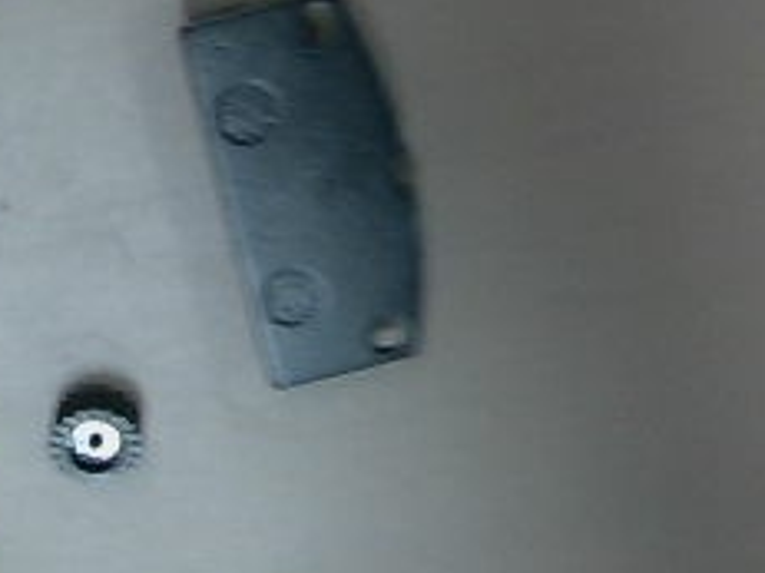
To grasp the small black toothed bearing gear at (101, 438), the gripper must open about 2.0 centimeters.
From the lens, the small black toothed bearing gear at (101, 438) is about 35.9 centimeters away.
